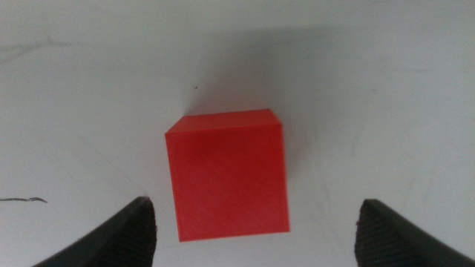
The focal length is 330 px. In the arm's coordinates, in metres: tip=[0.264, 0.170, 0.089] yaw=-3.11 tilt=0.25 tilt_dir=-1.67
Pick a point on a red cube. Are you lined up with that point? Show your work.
Red cube: at (225, 174)
Going straight down, the gripper lands at: (248, 205)
Offset right in the picture ≈ -0.011 m
Offset up in the picture ≈ 0.013 m
Picture right, in the arm's axes = (cos(yaw), sin(yaw)) = (cos(-3.11), sin(-3.11)) = (-1.000, -0.032)
Picture up, in the arm's axes = (-sin(yaw), cos(yaw)) = (0.032, -1.000)
Move = offset right × picture right + offset up × picture up = -0.011 × (-1.000, -0.032) + 0.013 × (0.032, -1.000) = (0.011, -0.013) m
New position = tip + move = (0.264, 0.170) + (0.011, -0.013) = (0.275, 0.157) m
Distance to move = √(0.011² + (-0.013)²) = 0.017 m
Lined up (within 0.02 m)? 0.017 < 0.02, so yes
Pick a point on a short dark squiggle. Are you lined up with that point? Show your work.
Short dark squiggle: at (18, 199)
Going straight down, the gripper lands at: (248, 205)
Offset right in the picture ≈ -0.125 m
Offset up in the picture ≈ -0.010 m
Picture right, in the arm's axes = (cos(yaw), sin(yaw)) = (cos(-3.11), sin(-3.11)) = (-1.000, -0.032)
Picture up, in the arm's axes = (-sin(yaw), cos(yaw)) = (0.032, -1.000)
Move = offset right × picture right + offset up × picture up = -0.125 × (-1.000, -0.032) + (-0.010) × (0.032, -1.000) = (0.125, 0.014) m
New position = tip + move = (0.264, 0.170) + (0.125, 0.014) = (0.389, 0.184) m
Distance to move = √(0.125² + 0.014²) = 0.126 m
Lined up (within 0.02 m)? 0.126 ≥ 0.02, so no
